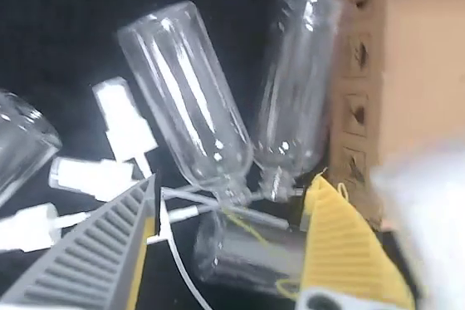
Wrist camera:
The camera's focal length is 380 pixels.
Depth to the bottle seen at (166, 45), please. I need it in centimeters. -> 17.8 cm
How much jaw opening does the bottle seen at (166, 45) require in centimeters? -> 4.2 cm
Please tell me how long the bottle seen at (166, 45) is. I need it in centimeters. -> 11.2 cm
how far apart the bottle seen at (166, 45) and the cardboard box seen at (404, 88)
I need it in centimeters. -> 15.8 cm
